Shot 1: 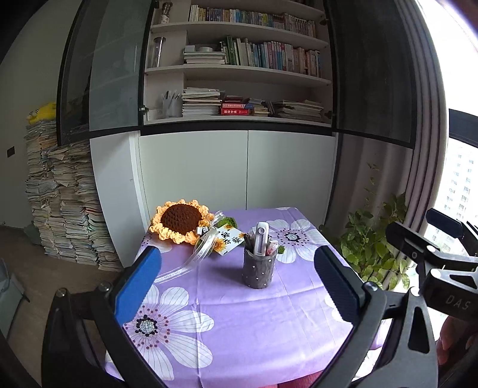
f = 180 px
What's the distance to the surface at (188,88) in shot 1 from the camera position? about 78.9 cm
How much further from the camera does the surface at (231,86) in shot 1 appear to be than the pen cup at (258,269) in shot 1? about 65.5 cm
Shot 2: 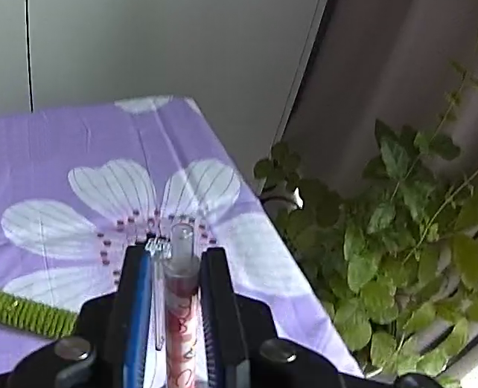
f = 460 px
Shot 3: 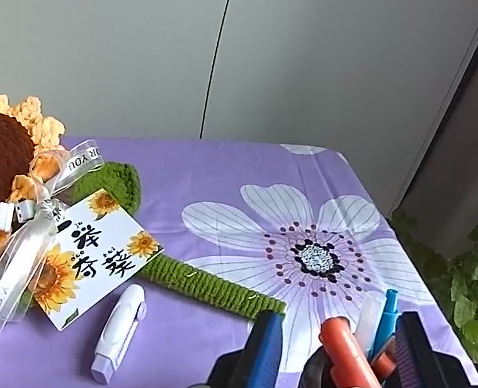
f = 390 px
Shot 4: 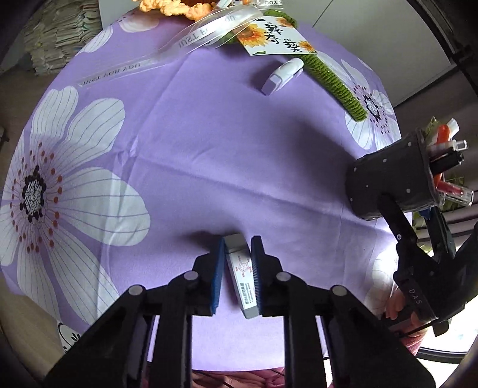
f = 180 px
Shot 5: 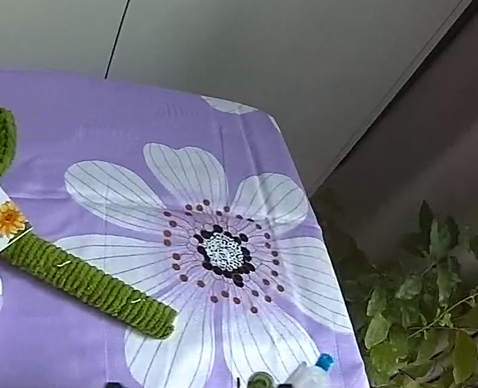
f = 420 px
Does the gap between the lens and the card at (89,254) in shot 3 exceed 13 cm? yes
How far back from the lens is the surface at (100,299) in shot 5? about 23.7 cm
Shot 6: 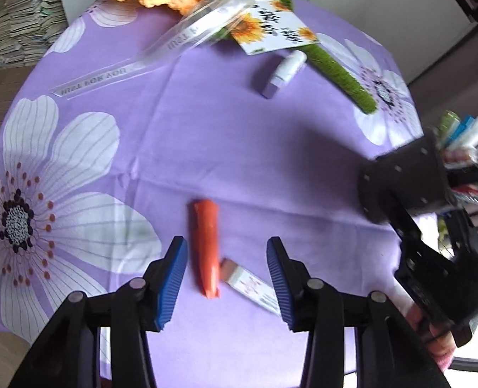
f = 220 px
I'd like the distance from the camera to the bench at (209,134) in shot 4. about 14.1 cm
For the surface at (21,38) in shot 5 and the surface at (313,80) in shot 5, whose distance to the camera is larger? the surface at (313,80) in shot 5
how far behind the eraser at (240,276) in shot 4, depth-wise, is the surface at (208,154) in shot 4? about 2.1 cm
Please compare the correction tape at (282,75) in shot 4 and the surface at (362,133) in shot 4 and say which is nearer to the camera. the correction tape at (282,75) in shot 4
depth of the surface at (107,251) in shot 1 about 91.5 cm
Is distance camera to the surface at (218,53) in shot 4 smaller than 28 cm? yes
